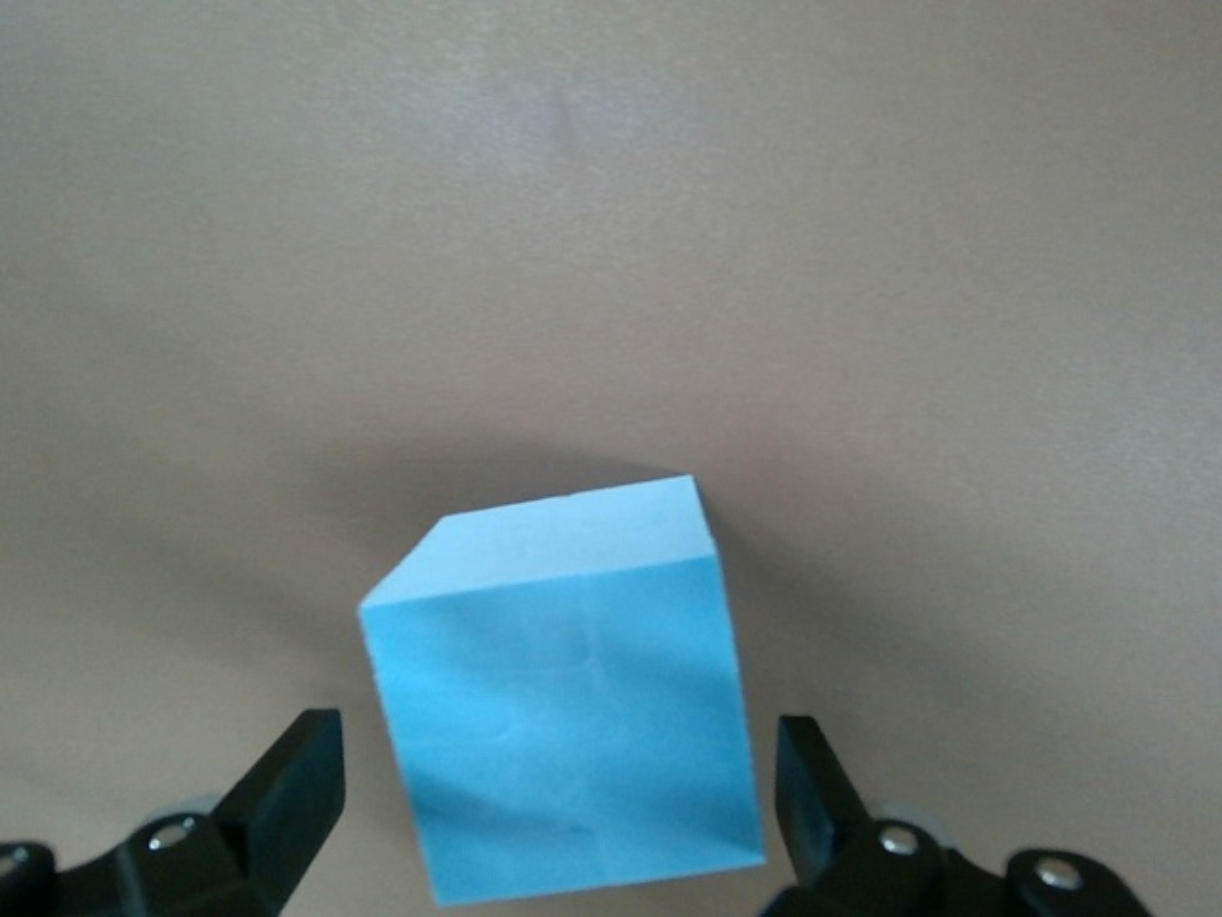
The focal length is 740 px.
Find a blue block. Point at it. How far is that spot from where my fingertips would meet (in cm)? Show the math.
Where the fingertips would meet: pixel (567, 730), depth ≈ 16.4 cm
Blue block: pixel (548, 639), depth ≈ 12.2 cm
Forward = object depth - fingertip depth = 12.2 - 16.4 = -4.2 cm
Right of the fingertips ≈ 0.0 cm
Down from the fingertips ≈ -3.0 cm
Distance = √(forward² + right² + down²) = √((-4.2)² + 0.0² + (-3.0)²) = 5.2 cm
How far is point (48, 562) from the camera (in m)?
0.181
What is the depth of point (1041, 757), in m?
0.191
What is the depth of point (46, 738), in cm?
19.1
